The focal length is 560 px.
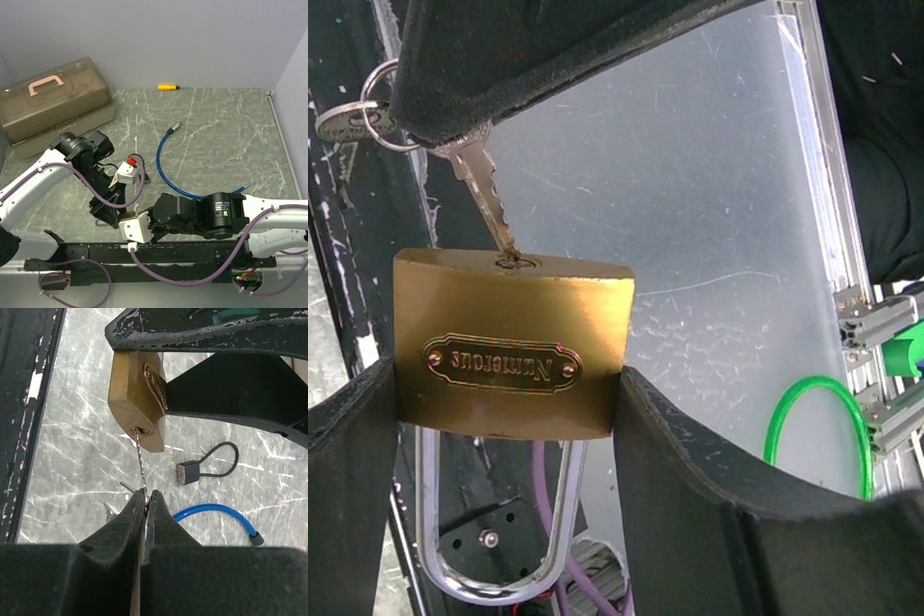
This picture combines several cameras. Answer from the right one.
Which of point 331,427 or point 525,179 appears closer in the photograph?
point 331,427

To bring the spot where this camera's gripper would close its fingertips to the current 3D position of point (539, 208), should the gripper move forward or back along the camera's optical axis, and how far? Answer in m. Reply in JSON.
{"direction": "forward", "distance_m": 0.254}

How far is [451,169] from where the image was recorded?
35.5cm

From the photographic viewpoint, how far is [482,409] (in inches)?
5.26

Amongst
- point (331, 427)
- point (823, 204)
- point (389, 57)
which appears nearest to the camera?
point (331, 427)

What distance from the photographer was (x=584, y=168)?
0.43 meters

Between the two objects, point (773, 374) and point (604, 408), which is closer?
point (604, 408)

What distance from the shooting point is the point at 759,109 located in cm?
58.0

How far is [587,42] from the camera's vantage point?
96mm

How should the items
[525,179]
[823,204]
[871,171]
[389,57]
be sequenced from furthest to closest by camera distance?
[871,171] > [823,204] > [525,179] > [389,57]

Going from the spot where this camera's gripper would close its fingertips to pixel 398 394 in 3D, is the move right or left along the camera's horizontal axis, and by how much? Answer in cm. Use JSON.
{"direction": "left", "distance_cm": 2.5}

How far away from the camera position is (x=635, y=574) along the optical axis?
0.11 m

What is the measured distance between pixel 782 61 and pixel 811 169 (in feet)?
0.39

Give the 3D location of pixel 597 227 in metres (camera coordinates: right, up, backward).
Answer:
(-0.016, 0.062, -0.435)

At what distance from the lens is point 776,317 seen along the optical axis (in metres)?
0.57

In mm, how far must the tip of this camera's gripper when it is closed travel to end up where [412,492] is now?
231

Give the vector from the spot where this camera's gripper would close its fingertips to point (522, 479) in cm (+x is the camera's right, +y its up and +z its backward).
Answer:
(-3.7, -10.0, -23.1)

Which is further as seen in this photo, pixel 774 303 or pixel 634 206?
pixel 774 303

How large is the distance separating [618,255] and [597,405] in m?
0.32

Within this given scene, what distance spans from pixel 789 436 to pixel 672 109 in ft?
1.09

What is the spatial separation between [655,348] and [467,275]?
353 mm

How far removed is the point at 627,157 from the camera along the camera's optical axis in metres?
0.46

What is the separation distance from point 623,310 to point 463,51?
65mm

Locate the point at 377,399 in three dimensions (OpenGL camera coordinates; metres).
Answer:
(-0.050, -0.019, -0.111)

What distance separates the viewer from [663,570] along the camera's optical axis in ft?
0.29

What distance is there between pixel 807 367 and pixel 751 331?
0.10 m

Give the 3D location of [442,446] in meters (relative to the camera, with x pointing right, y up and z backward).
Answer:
(-0.112, -0.089, -0.344)
